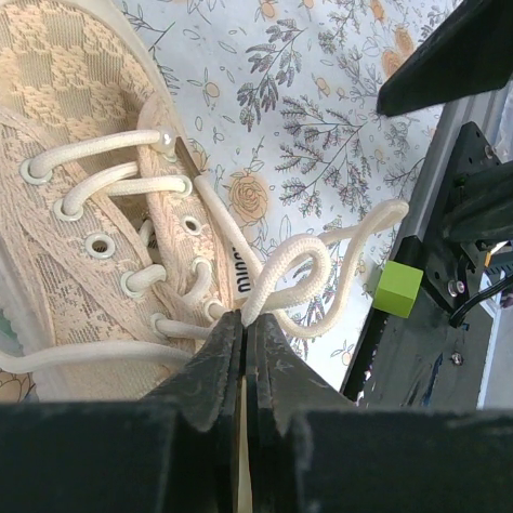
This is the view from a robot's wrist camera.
Input: Q: distance between the shoe seen at (91,226) and the small lime-green cube seen at (399,280)? Roughly is fine.
Output: about 221 mm
Input: Which object, the small lime-green cube seen at (399,280) or the shoe, has more distance to the camera?
Output: the small lime-green cube
Input: To pick up the small lime-green cube seen at (399,280), how wide is it across? Roughly is fine.
Output: about 26 mm
